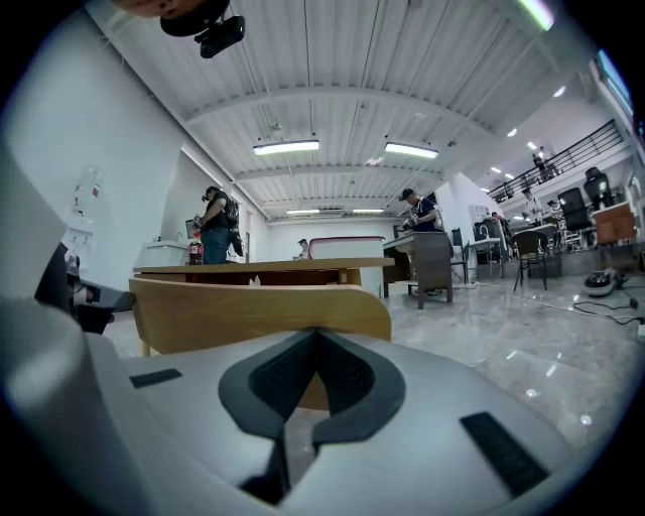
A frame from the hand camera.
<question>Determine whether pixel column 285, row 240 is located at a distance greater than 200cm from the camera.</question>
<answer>yes</answer>
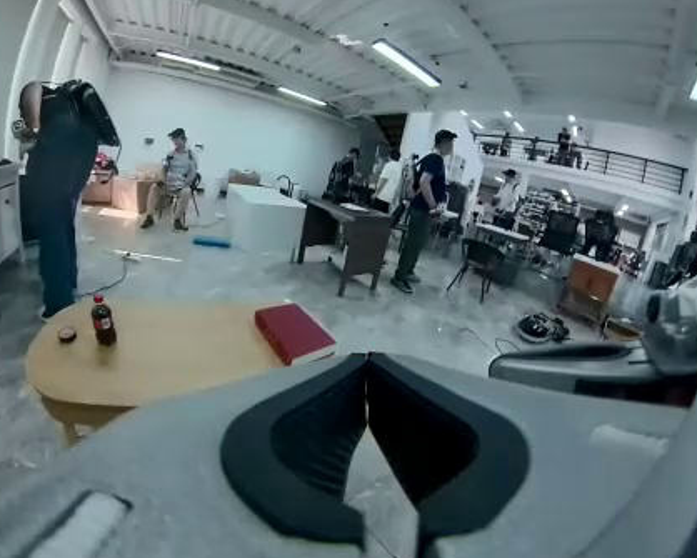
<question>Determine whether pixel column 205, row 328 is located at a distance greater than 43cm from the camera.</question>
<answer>yes</answer>
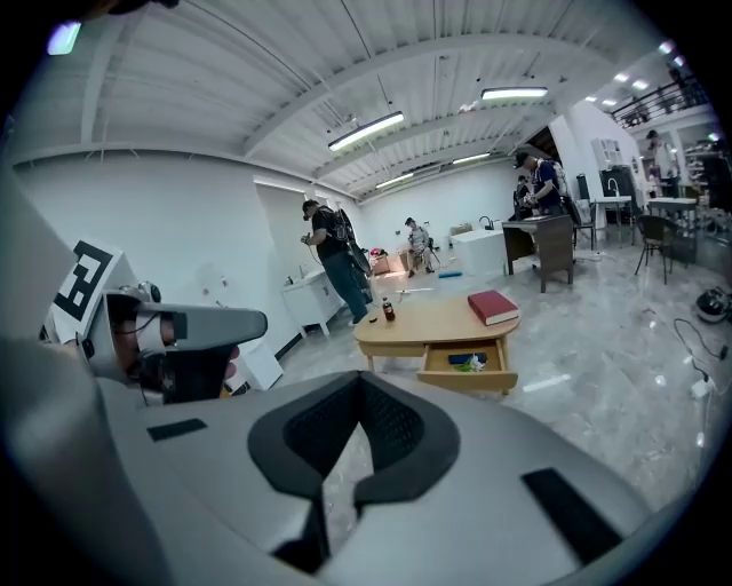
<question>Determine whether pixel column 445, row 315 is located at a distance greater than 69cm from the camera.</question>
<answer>yes</answer>
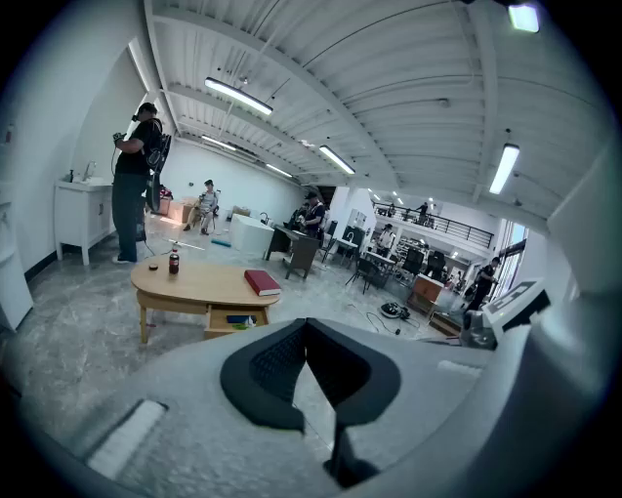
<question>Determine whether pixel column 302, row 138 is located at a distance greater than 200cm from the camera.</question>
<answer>yes</answer>
